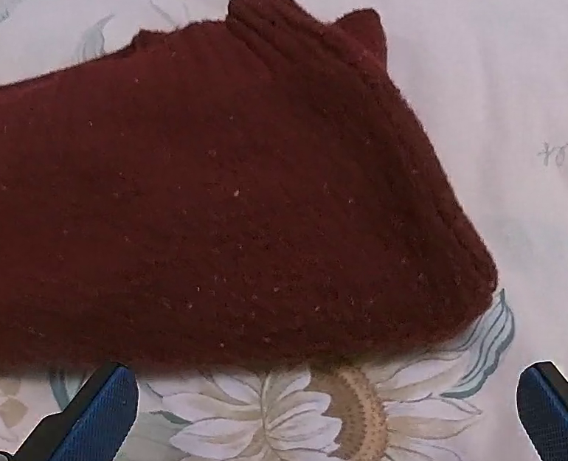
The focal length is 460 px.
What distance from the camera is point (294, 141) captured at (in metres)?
0.224

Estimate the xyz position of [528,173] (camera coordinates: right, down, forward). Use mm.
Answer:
(130, -31, 218)

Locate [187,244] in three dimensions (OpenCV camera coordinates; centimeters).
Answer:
(-4.5, 0.6, 21.0)

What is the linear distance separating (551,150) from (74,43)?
1.198 ft

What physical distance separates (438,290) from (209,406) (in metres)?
0.109

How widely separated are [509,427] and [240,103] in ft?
0.675

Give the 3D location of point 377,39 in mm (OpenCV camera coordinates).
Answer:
(51, -109, 240)

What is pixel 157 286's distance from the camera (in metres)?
0.202

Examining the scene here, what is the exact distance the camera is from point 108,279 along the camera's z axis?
207 mm

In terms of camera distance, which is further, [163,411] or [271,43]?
[271,43]

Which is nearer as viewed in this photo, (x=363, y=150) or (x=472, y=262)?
(x=472, y=262)

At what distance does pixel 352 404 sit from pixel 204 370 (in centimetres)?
6.5

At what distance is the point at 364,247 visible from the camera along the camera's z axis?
0.195 meters

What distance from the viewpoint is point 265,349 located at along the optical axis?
18.3cm

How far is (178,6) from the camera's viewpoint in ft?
1.106

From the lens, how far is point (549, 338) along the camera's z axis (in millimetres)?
173

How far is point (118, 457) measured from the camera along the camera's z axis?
17.7cm

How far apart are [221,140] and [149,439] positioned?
150 millimetres

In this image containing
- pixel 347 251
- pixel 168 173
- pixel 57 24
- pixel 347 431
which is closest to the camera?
pixel 347 431

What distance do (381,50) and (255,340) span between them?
0.172 m

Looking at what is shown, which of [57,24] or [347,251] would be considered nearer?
[347,251]

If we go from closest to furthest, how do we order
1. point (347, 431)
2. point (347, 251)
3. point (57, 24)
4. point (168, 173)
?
point (347, 431)
point (347, 251)
point (168, 173)
point (57, 24)

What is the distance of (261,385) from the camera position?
0.187 meters
